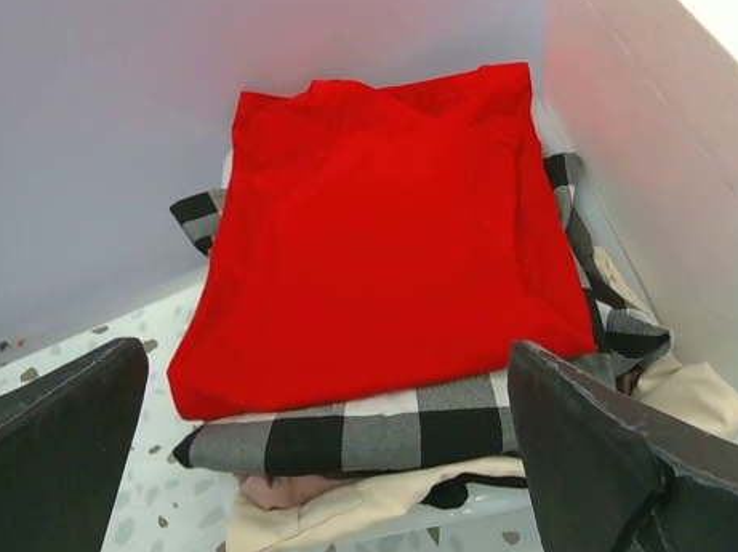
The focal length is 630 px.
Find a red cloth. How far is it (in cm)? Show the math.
Position in the image: (389, 247)
Edge pixels: (210, 260), (554, 204)
Apparent span = √((554 − 210)² + (260 − 204)²) = 349 px
Physical span ≈ 23.7 cm
Distance = focal length × physical span / apparent span = 630 × 23.7 / 349 = 42.8 cm
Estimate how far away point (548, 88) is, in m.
0.474
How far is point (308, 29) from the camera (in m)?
0.495
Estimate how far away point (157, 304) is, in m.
0.591
